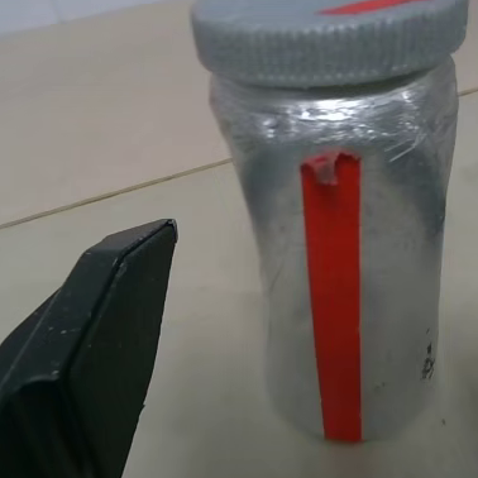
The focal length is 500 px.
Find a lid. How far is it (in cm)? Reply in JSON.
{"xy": [320, 23], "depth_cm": 7.1}
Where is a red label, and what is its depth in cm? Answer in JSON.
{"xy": [331, 177], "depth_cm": 8.2}
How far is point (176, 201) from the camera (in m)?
0.227
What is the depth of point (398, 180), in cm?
8.3
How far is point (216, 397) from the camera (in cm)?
14.0
